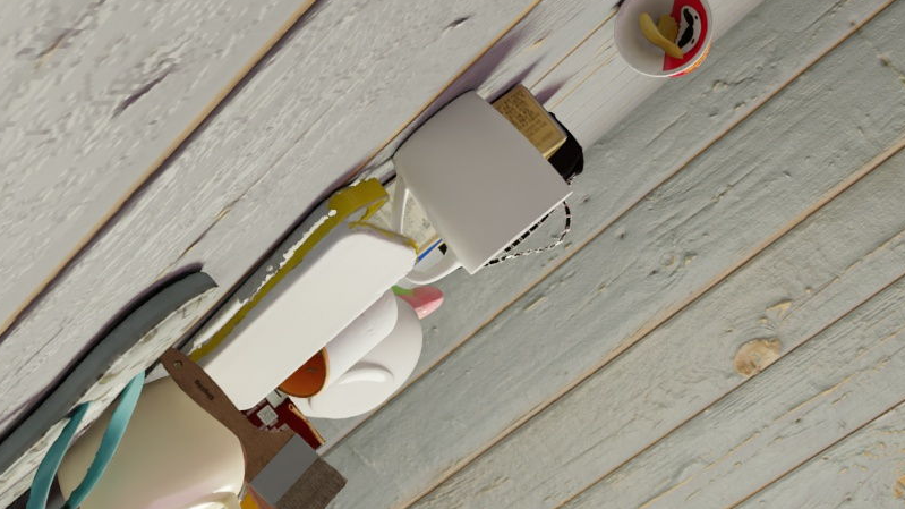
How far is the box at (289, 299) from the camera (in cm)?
68.0
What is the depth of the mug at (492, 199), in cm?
65.3
